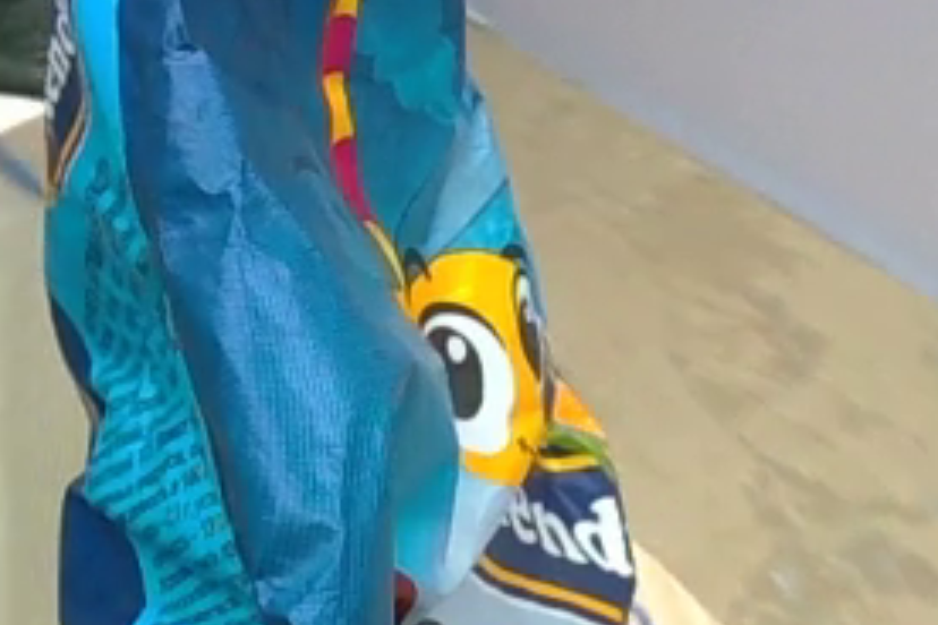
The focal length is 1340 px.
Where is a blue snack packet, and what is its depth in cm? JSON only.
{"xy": [344, 450], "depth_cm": 10.6}
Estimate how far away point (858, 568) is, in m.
0.719
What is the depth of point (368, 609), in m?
0.108
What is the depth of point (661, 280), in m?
0.862
